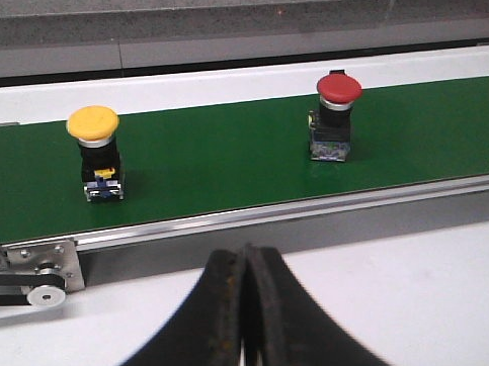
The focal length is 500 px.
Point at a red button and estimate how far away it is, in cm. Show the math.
Pixel: (338, 88)
Endpoints: (317, 88), (361, 88)
Size in pixels = 361 − 317 = 44 px
Actual size ≈ 3.8 cm
Depth = focal length × actual size / size in pixels = 500 × 3.8 / 44 = 43.2 cm
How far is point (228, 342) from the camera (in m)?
0.08
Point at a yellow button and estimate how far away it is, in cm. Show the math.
Pixel: (93, 123)
Endpoints: (67, 122), (117, 122)
Size in pixels = 117 − 67 = 50 px
Actual size ≈ 3.7 cm
Depth = focal length × actual size / size in pixels = 500 × 3.7 / 50 = 37.0 cm
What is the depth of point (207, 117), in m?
0.50
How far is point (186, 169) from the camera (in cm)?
44.7
